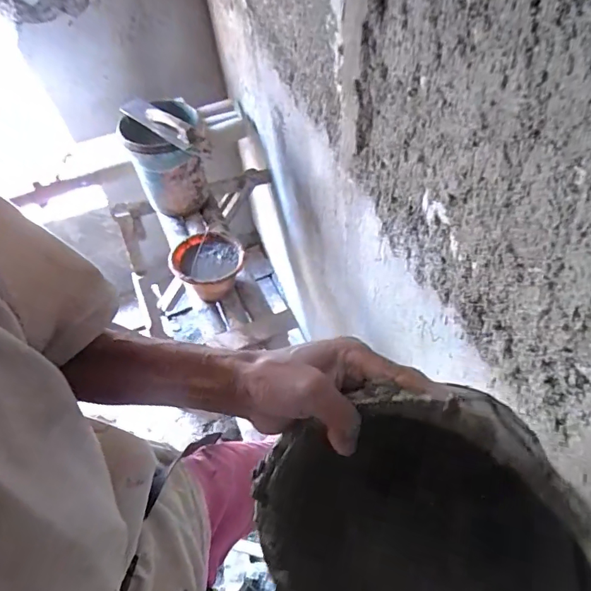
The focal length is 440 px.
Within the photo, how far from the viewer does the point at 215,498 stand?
0.63 metres

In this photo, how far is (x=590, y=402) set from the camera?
26.20 inches

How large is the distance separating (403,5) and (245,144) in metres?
2.00

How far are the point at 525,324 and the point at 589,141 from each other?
0.33 meters

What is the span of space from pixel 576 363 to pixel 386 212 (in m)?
0.56

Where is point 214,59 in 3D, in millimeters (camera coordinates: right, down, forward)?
(-446, -1296, 2417)

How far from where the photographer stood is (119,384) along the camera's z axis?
1.182 feet

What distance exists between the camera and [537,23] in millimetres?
538

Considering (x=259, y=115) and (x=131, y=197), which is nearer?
(x=259, y=115)

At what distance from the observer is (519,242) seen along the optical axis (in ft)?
2.31

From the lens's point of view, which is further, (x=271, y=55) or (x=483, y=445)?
(x=271, y=55)

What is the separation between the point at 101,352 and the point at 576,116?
0.59 meters

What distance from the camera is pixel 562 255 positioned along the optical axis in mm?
632

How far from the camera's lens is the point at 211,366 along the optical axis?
1.100 feet

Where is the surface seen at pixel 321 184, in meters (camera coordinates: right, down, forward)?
(0.086, -0.372, 1.476)

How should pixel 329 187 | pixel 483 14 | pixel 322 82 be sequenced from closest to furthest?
pixel 483 14 < pixel 322 82 < pixel 329 187

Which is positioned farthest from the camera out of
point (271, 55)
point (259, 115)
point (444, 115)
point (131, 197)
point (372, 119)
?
point (131, 197)

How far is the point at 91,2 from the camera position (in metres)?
2.15

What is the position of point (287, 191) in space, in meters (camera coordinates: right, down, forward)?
(-0.037, -0.495, 2.084)

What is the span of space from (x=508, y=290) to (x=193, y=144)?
1.24 m

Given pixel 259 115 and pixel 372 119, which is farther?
pixel 259 115

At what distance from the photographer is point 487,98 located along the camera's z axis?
659mm

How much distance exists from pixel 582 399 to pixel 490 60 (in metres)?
0.53
